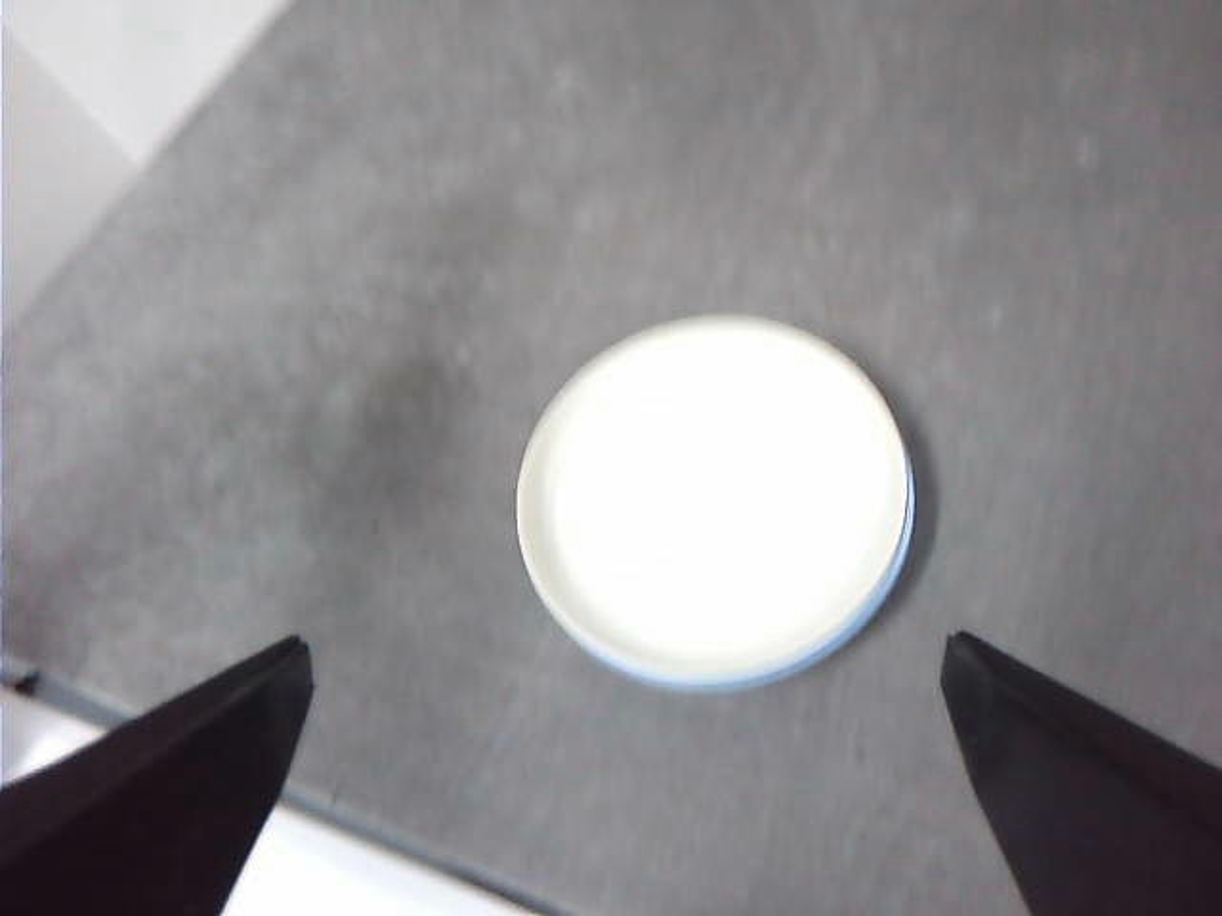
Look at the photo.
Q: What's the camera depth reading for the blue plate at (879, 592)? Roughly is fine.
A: Around 404 mm
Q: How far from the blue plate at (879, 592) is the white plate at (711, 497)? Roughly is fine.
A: Around 108 mm
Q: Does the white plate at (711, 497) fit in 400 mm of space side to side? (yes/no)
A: Yes
